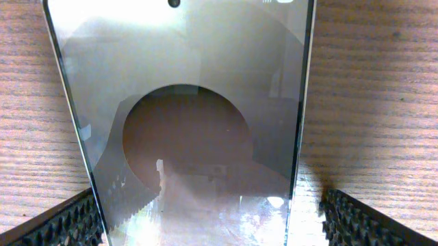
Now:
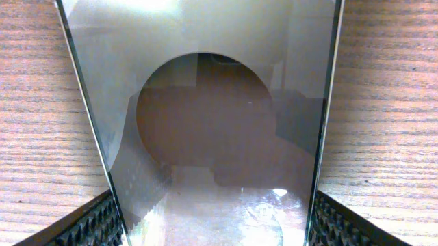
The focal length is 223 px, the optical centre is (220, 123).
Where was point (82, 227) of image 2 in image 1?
on the gripper
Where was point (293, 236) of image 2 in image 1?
out of view
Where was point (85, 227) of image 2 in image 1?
on the gripper
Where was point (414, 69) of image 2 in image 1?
[402, 99]
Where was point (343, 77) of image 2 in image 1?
[336, 105]
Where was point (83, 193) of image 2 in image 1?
hidden
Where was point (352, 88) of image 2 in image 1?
[345, 115]
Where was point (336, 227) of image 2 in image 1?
on the gripper
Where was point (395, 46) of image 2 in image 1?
[384, 78]
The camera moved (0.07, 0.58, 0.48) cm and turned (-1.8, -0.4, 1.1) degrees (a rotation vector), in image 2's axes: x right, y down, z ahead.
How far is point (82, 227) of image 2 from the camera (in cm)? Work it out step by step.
In image 1: it moves with the camera, so can't triangulate
Depth ≈ 6.9 cm
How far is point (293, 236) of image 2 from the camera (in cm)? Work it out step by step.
In image 1: out of view, so can't triangulate
Depth ≈ 10.1 cm
